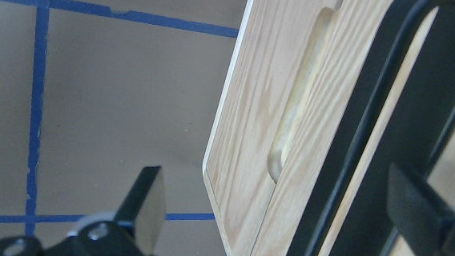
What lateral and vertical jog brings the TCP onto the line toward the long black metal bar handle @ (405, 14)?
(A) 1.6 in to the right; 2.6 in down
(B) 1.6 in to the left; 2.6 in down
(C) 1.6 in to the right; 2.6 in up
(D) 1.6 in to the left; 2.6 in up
(C)
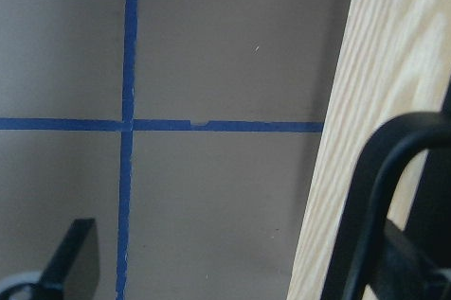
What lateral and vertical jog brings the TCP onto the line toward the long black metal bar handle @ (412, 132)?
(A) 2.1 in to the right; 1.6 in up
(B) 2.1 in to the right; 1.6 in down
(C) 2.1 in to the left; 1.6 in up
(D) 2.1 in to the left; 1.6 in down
(A)
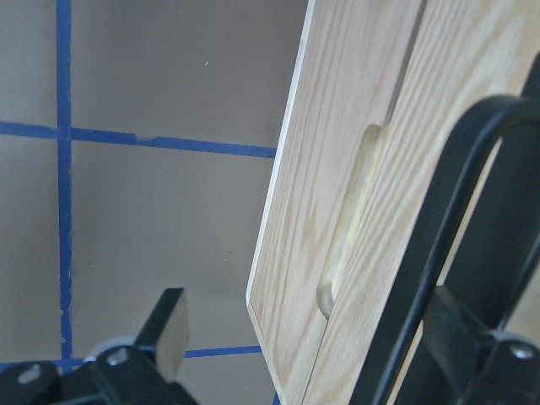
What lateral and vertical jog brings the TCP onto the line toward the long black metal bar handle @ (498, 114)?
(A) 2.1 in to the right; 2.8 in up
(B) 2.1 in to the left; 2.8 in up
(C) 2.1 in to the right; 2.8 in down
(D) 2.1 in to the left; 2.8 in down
(A)
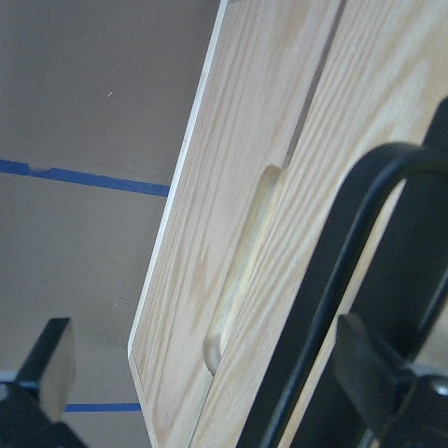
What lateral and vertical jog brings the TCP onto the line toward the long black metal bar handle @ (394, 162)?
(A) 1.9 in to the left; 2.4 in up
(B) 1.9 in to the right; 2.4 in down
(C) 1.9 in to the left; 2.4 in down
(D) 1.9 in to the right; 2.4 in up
(D)
